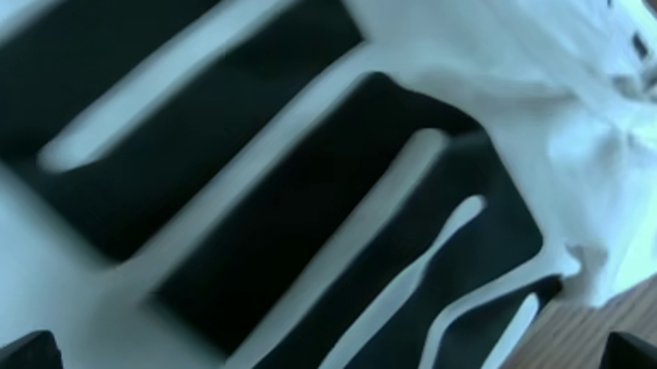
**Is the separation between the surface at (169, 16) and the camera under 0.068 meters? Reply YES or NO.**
NO

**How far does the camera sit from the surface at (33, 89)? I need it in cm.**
15.7 centimeters

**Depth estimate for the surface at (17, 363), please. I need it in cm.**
8.4 centimeters

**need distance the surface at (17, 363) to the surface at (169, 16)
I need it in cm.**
11.6 centimeters

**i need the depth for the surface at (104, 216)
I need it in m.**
0.164 meters

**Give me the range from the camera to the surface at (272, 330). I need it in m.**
0.181 meters

